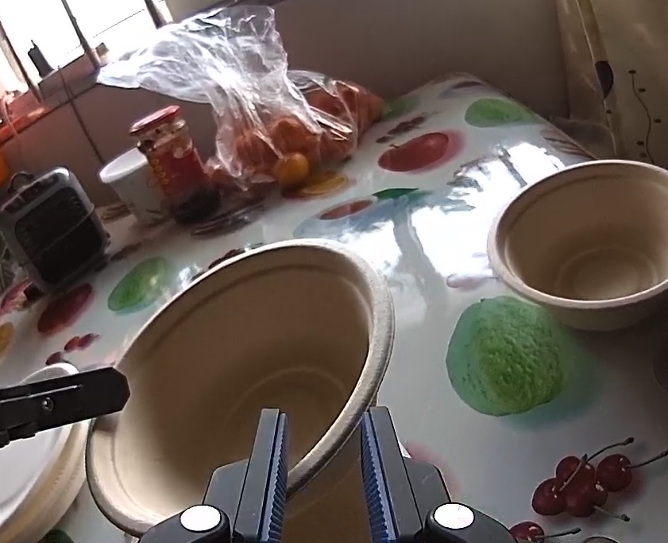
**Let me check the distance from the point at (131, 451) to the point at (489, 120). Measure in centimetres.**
47.6 centimetres

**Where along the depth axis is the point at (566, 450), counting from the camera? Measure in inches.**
7.9 inches

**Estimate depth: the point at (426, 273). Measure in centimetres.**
34.7 centimetres

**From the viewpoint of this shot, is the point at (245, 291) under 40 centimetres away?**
Yes

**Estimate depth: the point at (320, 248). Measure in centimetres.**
18.7 centimetres

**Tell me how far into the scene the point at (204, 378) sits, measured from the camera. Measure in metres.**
0.208 metres

